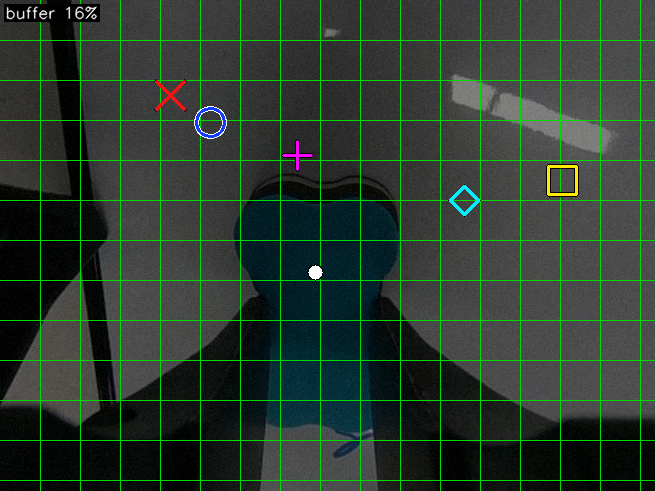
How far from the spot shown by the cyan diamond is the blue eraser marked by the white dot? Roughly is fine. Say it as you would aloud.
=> Five centimetres.
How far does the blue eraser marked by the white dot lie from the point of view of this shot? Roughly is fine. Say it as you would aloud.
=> Fourteen centimetres.
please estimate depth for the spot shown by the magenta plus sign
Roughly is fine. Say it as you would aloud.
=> Fifteen centimetres.
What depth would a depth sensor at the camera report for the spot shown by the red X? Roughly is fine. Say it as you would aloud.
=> Fifteen centimetres.
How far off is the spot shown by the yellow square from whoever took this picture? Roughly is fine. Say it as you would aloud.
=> Fifteen centimetres.
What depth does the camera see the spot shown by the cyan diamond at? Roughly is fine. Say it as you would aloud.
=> Fifteen centimetres.
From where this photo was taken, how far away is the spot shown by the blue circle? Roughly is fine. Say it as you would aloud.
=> Fifteen centimetres.
